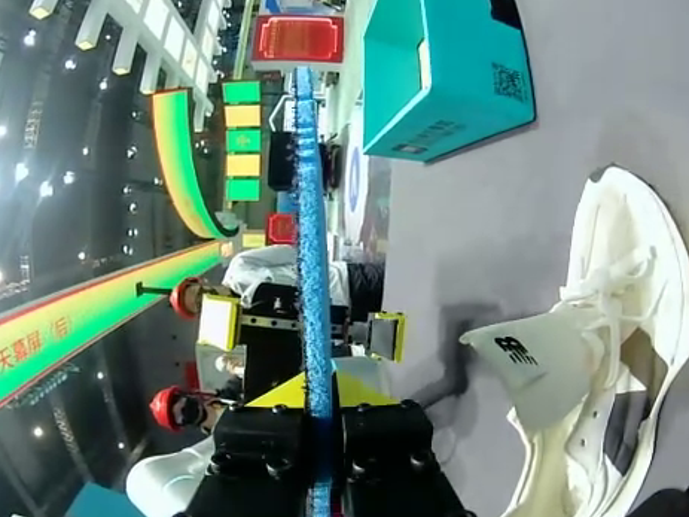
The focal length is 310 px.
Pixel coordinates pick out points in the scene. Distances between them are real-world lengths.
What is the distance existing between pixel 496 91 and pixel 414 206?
438 mm

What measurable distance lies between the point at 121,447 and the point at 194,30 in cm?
1034.6

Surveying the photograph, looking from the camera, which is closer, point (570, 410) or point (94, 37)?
point (570, 410)

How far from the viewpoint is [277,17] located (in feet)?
18.91

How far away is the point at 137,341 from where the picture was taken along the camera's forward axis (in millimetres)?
5663

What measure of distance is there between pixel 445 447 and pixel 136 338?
7097 mm

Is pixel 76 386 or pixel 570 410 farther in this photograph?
pixel 76 386

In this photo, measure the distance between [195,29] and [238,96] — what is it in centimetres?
265.6

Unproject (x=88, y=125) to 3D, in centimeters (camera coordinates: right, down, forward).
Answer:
(-474.0, -252.5, 407.2)

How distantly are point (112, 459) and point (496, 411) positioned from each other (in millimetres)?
7308

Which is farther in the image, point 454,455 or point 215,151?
point 215,151

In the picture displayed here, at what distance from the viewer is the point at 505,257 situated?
1.209 feet

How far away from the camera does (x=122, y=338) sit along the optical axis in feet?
17.40

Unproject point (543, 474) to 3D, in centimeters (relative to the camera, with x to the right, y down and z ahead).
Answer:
(15.7, 16.3, 16.3)

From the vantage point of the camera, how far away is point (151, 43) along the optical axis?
487.2cm

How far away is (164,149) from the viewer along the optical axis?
247.87 inches

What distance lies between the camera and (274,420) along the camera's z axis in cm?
7.7

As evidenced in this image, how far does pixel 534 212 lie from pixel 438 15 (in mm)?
241

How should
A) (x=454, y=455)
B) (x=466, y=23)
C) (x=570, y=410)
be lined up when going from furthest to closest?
1. (x=454, y=455)
2. (x=466, y=23)
3. (x=570, y=410)

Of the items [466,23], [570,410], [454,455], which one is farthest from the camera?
[454,455]

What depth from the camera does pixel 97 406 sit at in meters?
4.19

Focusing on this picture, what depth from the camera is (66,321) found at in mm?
3962

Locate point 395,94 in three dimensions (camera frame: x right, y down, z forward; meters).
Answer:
(0.111, -0.344, 0.597)
